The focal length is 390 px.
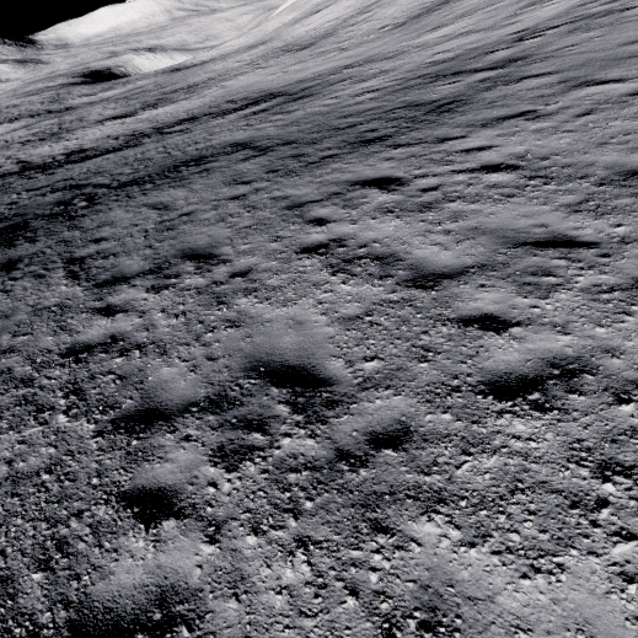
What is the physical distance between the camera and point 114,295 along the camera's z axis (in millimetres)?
6935

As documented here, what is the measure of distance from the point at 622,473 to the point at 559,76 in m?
12.0

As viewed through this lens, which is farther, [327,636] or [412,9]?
[412,9]

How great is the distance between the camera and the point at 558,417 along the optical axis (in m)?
3.62

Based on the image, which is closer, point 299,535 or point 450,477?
point 299,535

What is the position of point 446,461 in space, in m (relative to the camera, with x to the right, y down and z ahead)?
(1.10, 1.25, 3.42)

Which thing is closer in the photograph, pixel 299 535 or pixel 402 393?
pixel 299 535

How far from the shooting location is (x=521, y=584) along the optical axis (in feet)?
8.73

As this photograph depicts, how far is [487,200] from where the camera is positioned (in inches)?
281

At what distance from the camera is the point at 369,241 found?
6829mm

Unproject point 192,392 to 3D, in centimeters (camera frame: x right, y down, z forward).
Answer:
(-154, 89, 460)

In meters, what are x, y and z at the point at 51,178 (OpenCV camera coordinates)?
(-13.78, -7.15, 19.78)

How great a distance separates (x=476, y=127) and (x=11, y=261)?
12036 millimetres

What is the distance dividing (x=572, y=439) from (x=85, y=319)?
6912 mm

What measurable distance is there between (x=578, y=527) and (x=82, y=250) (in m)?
10.4

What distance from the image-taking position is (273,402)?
428 centimetres

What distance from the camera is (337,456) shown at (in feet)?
11.8

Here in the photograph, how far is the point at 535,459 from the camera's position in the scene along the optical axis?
3.34 m

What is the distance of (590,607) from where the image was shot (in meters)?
2.52

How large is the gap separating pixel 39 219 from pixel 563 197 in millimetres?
14577

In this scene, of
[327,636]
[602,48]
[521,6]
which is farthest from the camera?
[521,6]

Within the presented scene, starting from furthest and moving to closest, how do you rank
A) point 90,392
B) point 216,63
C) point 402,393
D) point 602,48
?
point 216,63 > point 602,48 > point 90,392 > point 402,393

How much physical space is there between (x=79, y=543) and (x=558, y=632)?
373 cm
